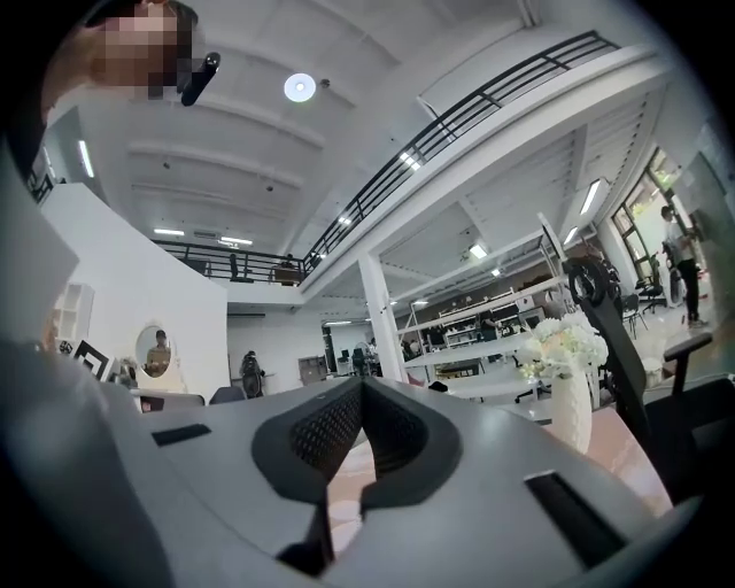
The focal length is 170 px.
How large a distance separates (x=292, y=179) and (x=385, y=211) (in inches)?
172.56

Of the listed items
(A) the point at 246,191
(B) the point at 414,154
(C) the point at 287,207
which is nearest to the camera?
(B) the point at 414,154

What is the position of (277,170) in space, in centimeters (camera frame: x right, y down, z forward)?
(-270.9, -371.7, 435.2)

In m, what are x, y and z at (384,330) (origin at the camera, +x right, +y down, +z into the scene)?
(0.241, 0.505, 2.207)

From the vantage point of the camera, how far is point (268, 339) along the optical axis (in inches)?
175.78

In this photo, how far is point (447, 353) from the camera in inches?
83.88

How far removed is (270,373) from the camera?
4122 millimetres

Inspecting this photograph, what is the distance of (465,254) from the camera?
3117 millimetres

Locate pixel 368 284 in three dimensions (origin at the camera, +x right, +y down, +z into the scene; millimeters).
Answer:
(36, -103, 2487)

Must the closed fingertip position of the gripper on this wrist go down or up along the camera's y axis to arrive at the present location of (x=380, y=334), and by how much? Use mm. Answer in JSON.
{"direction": "down", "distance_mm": 523}

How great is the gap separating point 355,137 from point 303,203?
2.614m

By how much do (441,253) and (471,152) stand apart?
92.26 inches

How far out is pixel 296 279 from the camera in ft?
15.568

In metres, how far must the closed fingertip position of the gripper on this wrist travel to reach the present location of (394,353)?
2.196

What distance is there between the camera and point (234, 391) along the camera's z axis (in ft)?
4.921

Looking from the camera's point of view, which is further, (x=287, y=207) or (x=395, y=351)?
(x=287, y=207)

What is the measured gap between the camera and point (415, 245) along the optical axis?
3.094 m

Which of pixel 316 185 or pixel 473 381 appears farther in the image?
pixel 316 185

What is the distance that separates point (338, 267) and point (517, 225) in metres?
3.684

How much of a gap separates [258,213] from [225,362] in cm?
580.9

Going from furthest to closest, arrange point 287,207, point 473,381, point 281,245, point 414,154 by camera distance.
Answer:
point 281,245, point 287,207, point 414,154, point 473,381

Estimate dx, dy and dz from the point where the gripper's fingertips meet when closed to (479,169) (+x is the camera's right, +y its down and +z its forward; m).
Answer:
(1.135, -1.263, 1.216)

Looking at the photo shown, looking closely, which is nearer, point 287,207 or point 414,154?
point 414,154

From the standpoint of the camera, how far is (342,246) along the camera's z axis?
9.486 feet

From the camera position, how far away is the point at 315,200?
4.573 meters

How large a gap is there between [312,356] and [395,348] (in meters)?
3.845

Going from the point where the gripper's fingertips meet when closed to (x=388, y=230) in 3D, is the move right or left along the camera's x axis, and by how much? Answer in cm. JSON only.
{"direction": "right", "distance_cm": 31.7}
